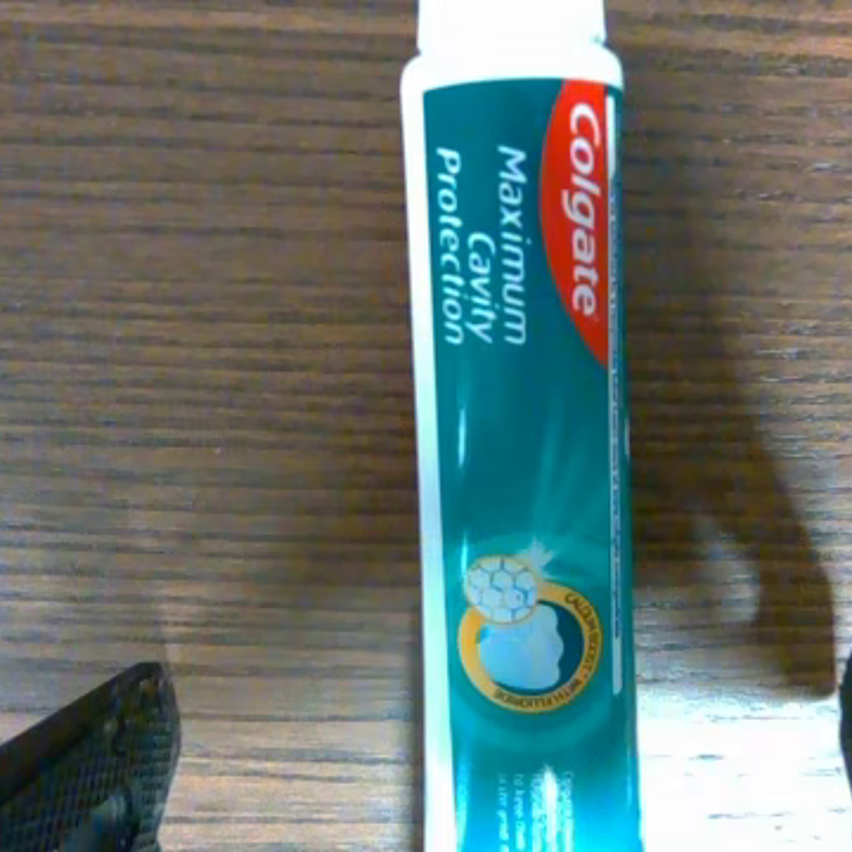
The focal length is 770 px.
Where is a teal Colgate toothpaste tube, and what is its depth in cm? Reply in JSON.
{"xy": [512, 74], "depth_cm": 6.8}
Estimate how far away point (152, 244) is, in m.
0.089
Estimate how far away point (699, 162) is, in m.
0.091
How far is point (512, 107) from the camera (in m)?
0.069
